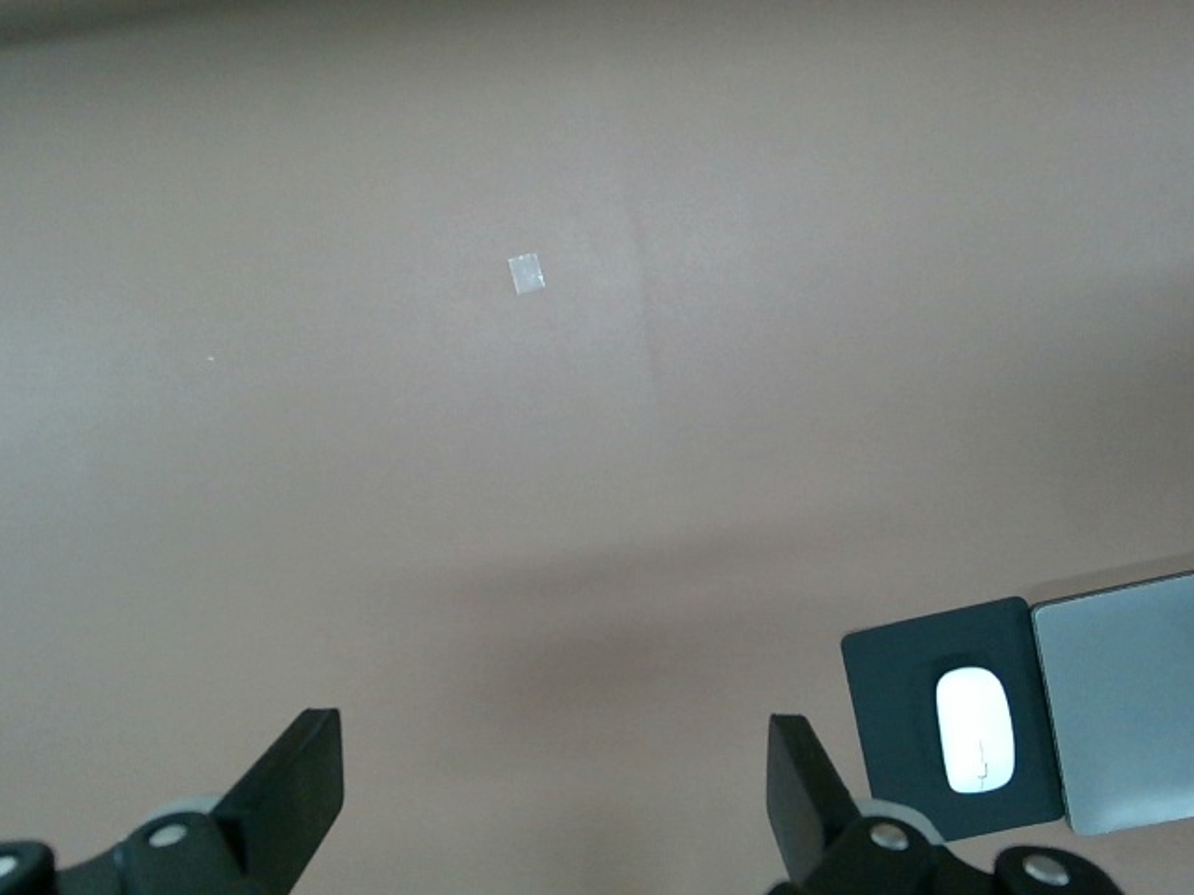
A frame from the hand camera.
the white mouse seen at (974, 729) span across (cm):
5.9
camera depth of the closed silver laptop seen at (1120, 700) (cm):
61.5
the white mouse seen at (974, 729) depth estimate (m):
0.616
